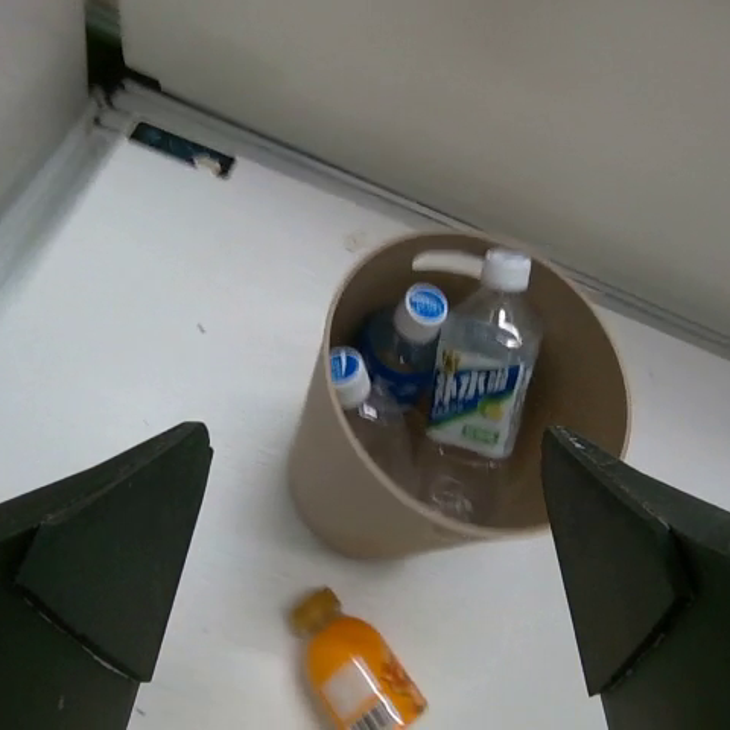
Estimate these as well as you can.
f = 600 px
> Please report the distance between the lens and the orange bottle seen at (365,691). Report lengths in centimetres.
About 41.9cm.
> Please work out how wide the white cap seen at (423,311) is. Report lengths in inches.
About 1.1in.
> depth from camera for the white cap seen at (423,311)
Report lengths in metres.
About 0.382m.
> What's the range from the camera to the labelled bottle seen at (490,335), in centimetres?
About 37.8cm.
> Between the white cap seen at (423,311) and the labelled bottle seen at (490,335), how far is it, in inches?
About 1.8in.
